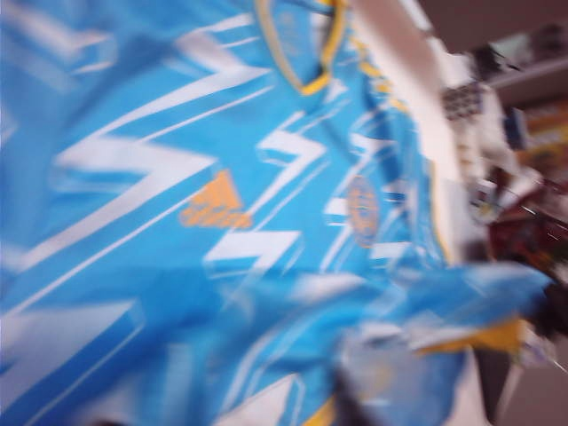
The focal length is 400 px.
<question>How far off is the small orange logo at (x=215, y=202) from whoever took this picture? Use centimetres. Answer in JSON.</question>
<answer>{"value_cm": 22.8}</answer>
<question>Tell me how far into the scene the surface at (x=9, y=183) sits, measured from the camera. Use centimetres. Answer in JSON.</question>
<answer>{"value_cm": 14.1}</answer>
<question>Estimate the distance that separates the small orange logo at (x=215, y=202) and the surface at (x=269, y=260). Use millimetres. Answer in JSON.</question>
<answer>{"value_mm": 54}</answer>
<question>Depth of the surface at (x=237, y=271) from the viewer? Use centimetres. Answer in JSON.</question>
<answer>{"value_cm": 22.7}</answer>
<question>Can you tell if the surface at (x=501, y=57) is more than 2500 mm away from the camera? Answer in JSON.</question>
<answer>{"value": false}</answer>
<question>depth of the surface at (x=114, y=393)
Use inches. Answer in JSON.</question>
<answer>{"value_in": 6.0}</answer>
